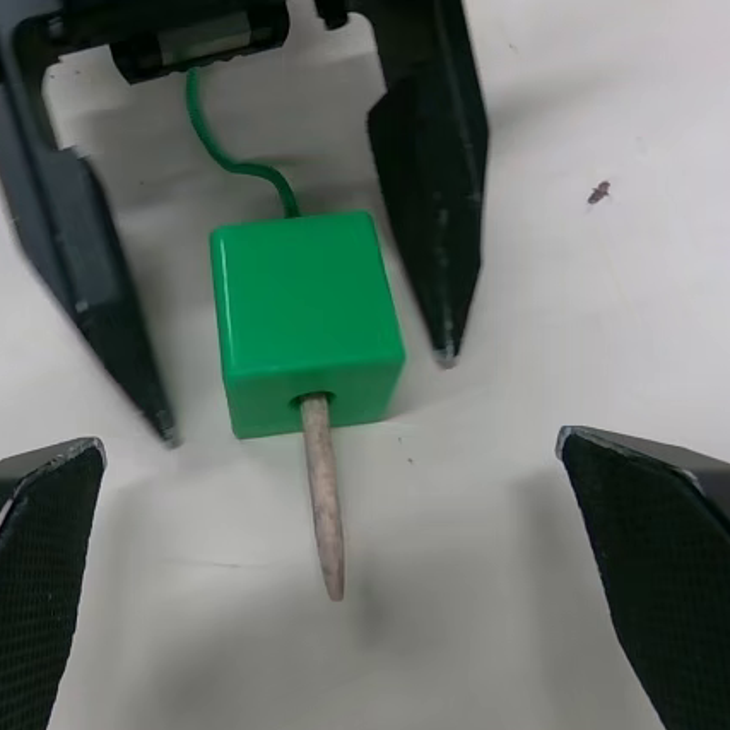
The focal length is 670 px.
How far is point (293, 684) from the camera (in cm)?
11.1
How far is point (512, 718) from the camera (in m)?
0.107
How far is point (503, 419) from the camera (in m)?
0.126
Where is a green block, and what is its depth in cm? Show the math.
Position in the image: (305, 303)
Edge pixels: (219, 334), (394, 312)
Apparent size = √((394 - 219)² + (334 - 312)²) = 176 px
True size ≈ 2.8 cm
Distance from the camera = focal length × true size / apparent size = 670 × 2.8 / 176 = 10.7 cm
